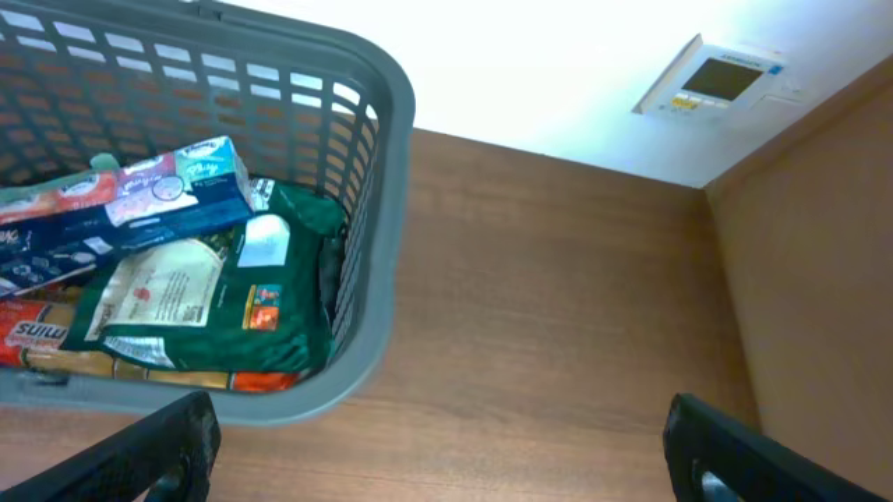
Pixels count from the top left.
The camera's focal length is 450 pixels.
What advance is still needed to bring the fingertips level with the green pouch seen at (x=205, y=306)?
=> 0.269 m forward.
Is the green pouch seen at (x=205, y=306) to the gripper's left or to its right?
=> From what I can see, left.
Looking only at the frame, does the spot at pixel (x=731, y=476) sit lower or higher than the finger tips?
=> The spot at pixel (x=731, y=476) is lower in the frame.
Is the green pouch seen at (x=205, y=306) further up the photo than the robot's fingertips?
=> Yes.
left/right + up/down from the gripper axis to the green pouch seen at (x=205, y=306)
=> Shift 0.212 m left and 0.140 m down.
